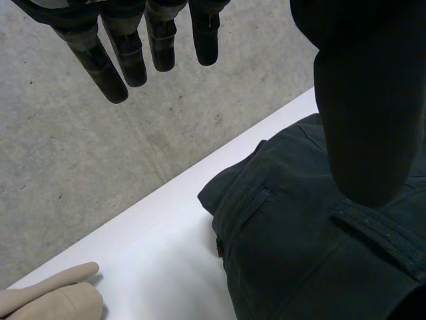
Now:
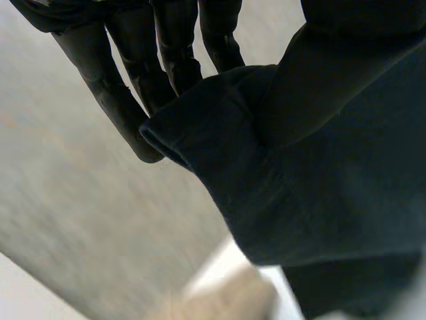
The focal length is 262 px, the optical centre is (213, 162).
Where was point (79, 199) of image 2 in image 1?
out of view
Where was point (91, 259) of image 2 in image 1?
out of view
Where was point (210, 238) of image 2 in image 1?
[68, 234]
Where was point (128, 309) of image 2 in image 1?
out of view
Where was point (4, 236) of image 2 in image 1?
out of view
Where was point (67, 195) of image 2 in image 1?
out of view
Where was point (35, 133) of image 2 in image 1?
out of view
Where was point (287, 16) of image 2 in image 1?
[234, 14]
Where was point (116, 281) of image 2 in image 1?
out of view
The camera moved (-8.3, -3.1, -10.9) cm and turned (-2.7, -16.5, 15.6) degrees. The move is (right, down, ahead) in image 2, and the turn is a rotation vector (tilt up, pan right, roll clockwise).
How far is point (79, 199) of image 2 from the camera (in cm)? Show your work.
In image 1: out of view, so can't triangulate
Estimated depth ~ 65.2 cm
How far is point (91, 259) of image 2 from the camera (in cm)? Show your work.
In image 1: out of view, so can't triangulate
Estimated depth ~ 66.5 cm
